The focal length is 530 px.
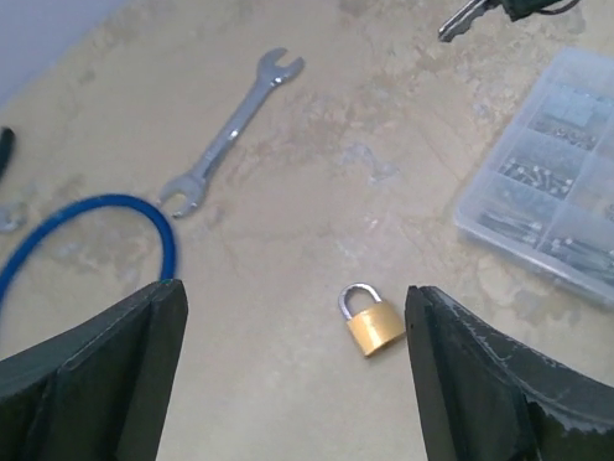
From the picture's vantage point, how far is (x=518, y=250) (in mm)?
379

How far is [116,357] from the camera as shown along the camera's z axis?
0.332 ft

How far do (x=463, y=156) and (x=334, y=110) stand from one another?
137mm

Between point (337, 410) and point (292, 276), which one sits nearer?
point (337, 410)

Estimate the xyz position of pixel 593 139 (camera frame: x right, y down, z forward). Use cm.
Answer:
(22.3, -7.1, 40.3)

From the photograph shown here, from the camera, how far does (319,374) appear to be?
0.399 meters

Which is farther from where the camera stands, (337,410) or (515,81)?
(515,81)

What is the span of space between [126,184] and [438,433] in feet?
1.574

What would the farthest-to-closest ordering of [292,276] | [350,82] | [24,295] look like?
[350,82], [24,295], [292,276]

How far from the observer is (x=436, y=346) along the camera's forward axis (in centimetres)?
11.3

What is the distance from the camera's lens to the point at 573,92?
0.427 m

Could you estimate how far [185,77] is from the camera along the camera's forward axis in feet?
1.961

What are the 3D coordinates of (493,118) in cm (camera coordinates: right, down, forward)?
(17.3, -10.4, 48.3)

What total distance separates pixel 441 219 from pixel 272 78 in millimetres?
243

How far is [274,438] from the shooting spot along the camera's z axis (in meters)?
0.384

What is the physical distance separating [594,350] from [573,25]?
33.6cm

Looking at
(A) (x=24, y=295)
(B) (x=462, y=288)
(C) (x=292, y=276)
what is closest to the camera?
(B) (x=462, y=288)

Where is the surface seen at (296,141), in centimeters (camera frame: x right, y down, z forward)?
(-1.0, -8.6, 51.6)

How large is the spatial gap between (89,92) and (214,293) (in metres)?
0.322

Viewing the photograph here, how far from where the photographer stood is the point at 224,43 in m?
0.613

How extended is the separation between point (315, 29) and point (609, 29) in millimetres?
306

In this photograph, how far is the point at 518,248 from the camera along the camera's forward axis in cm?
37.9

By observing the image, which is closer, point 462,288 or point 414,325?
point 414,325
